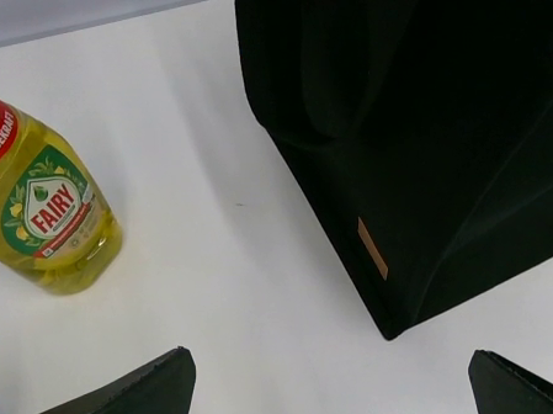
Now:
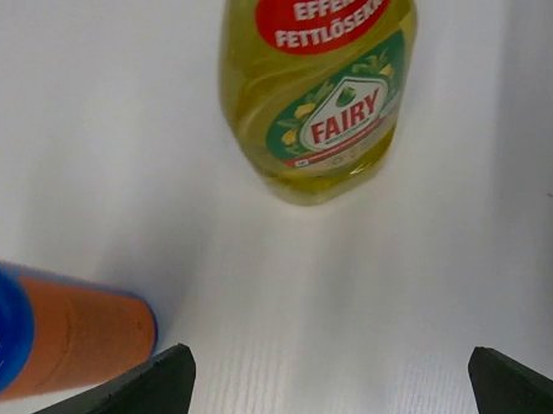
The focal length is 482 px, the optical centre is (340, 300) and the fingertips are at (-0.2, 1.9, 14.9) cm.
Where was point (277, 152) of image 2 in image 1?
[22, 248]
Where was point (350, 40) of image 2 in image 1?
[3, 152]
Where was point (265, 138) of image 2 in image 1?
[5, 240]
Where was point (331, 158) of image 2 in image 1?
[68, 241]
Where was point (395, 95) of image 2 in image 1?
[87, 187]
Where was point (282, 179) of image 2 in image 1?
[48, 272]
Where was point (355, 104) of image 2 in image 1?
[52, 196]
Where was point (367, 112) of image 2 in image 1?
[69, 201]
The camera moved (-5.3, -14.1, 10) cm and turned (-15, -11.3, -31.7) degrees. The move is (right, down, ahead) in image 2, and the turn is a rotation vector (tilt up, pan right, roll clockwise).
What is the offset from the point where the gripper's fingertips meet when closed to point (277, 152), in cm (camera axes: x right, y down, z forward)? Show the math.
Match in image 1: (22, 248)
Lens distortion: small
With the camera's turn undone = (22, 248) rotated by (15, 11.3, 31.7) degrees = (222, -10)
Shift in y = -10 − 152 = -162 px
Pixels from centre = -10 − 300 = -310 px
Depth = (focal length × move down − pixels from centre × move ahead) / shift = (482 × (-14.1) − (-310) × 10) / (-162) = (-6796.2 − (-3100)) / (-162) = -3696.2 / (-162) = 22.8 cm
Right of the camera = (x − centre x) × depth / focal length = (277 − 340) × 22.8 / 482 = -3.0 cm
Down from the camera = (y − centre y) × depth / focal length = (152 − 300) × 22.8 / 482 = -7.0 cm
Offset = (right, down, depth) − fingertips = (-3.0, -7.0, 22.8) − (-0.2, 1.9, 14.9) = (-2.8, -8.9, 7.9) cm
Would the fingertips close on that exact spot? no
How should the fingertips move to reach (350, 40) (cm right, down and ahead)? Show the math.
Match in image 1: (3, 152)
Lens distortion: small
With the camera's turn undone = (3, 152) rotated by (15, 11.3, 31.7) degrees = (248, -123)
Shift in y = -123 − 40 = -163 px
Pixels from centre = -123 − 300 = -423 px
Depth = (focal length × move down − pixels from centre × move ahead) / shift = (482 × (-14.1) − (-423) × 10) / (-163) = (-6796.2 − (-4230)) / (-163) = -2566.2 / (-163) = 15.7 cm
Right of the camera = (x − centre x) × depth / focal length = (350 − 340) × 15.7 / 482 = 0.3 cm
Down from the camera = (y − centre y) × depth / focal length = (40 − 300) × 15.7 / 482 = -8.5 cm
Offset = (right, down, depth) − fingertips = (0.3, -8.5, 15.7) − (-0.2, 1.9, 14.9) = (0.5, -10.4, 0.8) cm
Would the fingertips close on that exact spot? no
